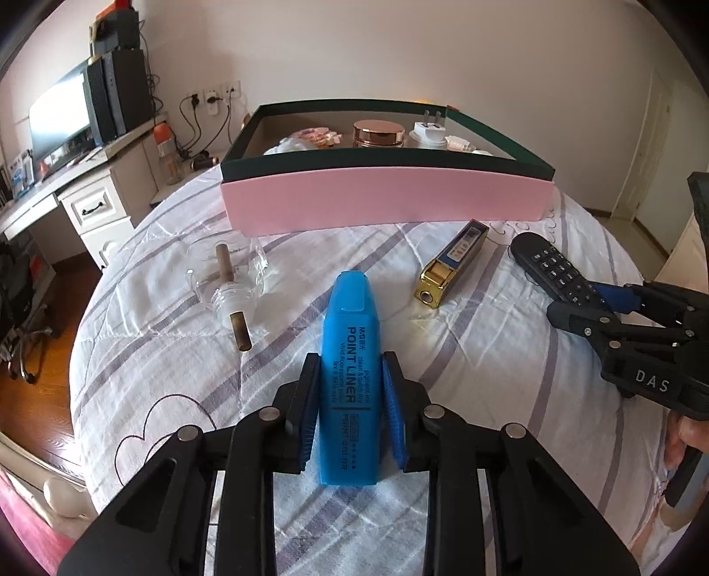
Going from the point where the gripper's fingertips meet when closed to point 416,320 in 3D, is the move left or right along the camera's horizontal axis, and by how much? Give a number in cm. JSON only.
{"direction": "right", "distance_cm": 3.5}

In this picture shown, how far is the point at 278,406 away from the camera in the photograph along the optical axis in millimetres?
83

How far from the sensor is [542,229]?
20.3 centimetres

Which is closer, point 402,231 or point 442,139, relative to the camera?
point 402,231

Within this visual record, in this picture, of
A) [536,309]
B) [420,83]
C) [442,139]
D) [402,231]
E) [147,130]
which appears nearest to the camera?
[536,309]

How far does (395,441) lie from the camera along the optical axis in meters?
0.078

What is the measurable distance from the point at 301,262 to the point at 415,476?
0.429ft

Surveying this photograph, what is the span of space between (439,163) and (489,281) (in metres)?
0.086

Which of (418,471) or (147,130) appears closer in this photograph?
(418,471)

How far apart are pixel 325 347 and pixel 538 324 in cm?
12.5

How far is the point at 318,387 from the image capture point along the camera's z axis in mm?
101

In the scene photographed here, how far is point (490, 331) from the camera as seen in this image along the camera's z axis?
13.2cm

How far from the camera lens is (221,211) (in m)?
0.205

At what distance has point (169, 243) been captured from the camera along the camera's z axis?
175 millimetres

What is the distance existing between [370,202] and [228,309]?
11.5 centimetres

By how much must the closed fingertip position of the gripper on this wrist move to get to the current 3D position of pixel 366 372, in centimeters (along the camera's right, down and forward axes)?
(0.7, -0.3, -2.6)

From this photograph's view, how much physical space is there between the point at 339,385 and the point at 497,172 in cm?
19.0

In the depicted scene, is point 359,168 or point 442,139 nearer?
point 359,168

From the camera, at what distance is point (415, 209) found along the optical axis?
190mm

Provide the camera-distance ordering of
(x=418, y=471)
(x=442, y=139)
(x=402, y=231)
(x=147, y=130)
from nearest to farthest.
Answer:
(x=418, y=471) → (x=402, y=231) → (x=442, y=139) → (x=147, y=130)

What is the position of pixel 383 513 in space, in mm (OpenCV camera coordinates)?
(13, 81, 74)

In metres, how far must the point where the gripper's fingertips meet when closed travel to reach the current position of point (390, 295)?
0.044

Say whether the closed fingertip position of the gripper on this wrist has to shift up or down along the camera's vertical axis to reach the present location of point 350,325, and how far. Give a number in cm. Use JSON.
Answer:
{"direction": "up", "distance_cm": 2.0}

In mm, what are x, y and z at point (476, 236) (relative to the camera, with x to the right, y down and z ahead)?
(83, -36, 162)

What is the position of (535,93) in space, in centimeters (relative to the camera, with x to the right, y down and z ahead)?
(111.4, -117.6, 100.1)

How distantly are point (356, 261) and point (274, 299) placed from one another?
2.14 inches

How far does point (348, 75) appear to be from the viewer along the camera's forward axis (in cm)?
92.0
